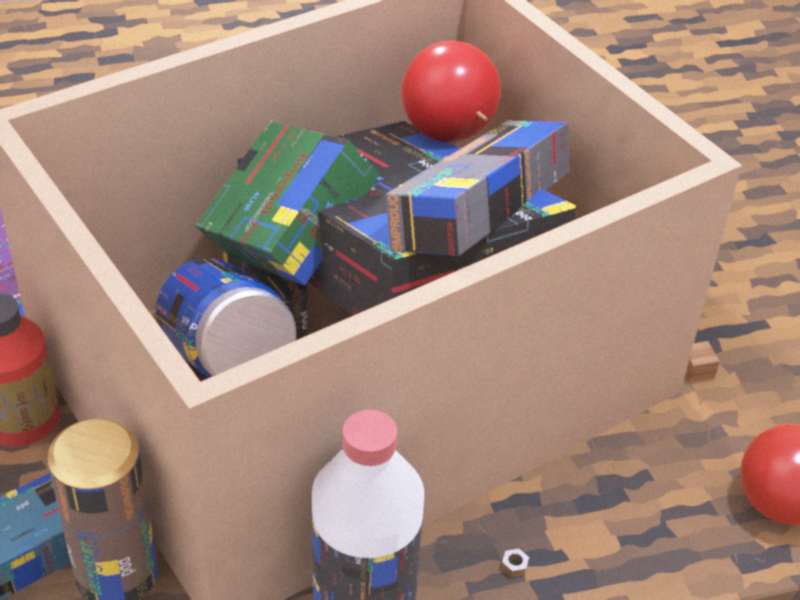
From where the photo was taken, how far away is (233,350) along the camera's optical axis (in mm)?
883

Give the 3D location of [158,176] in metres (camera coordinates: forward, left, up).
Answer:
(0.979, 0.177, 0.091)

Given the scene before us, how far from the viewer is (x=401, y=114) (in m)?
1.086

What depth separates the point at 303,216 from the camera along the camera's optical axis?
0.895 m

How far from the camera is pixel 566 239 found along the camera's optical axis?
0.810 m

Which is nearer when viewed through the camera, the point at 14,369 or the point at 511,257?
the point at 511,257

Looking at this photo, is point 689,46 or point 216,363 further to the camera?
point 689,46

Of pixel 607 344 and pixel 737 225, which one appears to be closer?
pixel 607 344

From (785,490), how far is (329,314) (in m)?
0.376

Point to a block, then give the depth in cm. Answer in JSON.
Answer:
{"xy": [702, 363], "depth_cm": 101.5}

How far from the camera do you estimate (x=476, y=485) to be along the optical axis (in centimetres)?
93.0

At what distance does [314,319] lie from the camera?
1060 mm

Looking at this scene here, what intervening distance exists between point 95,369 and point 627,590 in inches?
14.97

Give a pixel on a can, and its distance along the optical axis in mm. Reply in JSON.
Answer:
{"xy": [104, 510], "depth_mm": 791}

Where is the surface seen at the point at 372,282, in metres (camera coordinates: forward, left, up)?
(0.862, 0.018, 0.011)

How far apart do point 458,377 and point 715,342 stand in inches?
12.39

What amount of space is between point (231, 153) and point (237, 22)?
40.5 centimetres

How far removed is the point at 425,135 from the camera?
1031 mm

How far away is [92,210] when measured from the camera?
0.964 meters
